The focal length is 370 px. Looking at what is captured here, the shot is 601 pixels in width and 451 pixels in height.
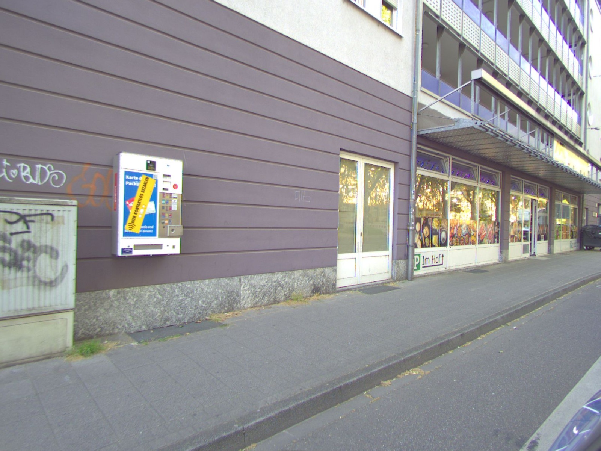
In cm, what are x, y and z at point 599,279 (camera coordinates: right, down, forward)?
(837, 146, 1058)

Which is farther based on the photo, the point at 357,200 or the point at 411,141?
the point at 411,141

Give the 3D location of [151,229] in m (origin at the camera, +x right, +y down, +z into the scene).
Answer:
(-1.59, 0.04, 3.97)

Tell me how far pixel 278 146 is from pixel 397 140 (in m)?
3.29

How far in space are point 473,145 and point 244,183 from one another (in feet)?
23.5

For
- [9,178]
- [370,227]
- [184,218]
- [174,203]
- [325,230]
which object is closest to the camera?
[9,178]

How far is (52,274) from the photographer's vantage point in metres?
3.32

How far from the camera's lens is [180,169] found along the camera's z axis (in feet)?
14.6

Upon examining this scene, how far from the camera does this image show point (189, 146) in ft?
14.9

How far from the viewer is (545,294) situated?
738 centimetres

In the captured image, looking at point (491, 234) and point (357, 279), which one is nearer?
point (357, 279)

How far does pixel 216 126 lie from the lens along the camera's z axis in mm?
4824

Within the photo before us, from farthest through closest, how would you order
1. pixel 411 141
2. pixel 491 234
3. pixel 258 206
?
pixel 491 234, pixel 411 141, pixel 258 206

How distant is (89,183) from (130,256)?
85 cm

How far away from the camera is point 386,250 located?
7.85 meters

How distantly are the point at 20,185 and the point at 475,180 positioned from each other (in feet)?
35.5

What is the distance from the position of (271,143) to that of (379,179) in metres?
3.05

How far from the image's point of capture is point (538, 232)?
1585 centimetres

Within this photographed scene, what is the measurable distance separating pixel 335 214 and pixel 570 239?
1877 cm

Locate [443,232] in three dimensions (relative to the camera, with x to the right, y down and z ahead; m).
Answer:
(3.68, 0.17, 9.64)

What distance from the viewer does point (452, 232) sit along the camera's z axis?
9.99m

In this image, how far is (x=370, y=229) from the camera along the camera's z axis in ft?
24.6

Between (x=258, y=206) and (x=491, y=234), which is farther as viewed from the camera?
(x=491, y=234)
